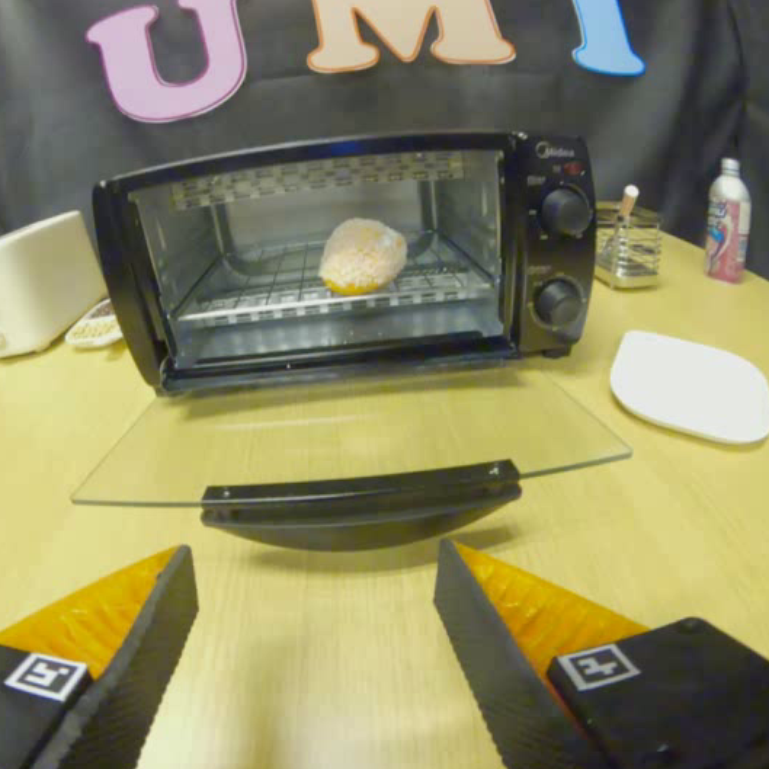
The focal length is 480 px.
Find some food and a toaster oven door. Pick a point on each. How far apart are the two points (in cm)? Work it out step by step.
Food: pixel (364, 255), depth ~ 31.6 cm
Toaster oven door: pixel (353, 444), depth ~ 30.2 cm
Difference across the image ~ 14.5 cm
Depth difference = 31.6 - 30.2 = 1.4 cm
Total distance = sqrt(difference across the image**2 + depth difference**2) = sqrt(14.5**2 + 1.4**2) = 14.6 cm
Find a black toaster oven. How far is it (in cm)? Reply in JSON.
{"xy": [541, 255], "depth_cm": 29.1}
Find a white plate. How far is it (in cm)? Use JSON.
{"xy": [692, 385], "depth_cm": 28.3}
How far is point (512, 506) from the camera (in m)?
0.23
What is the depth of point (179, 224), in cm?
36.6
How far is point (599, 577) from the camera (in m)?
0.18
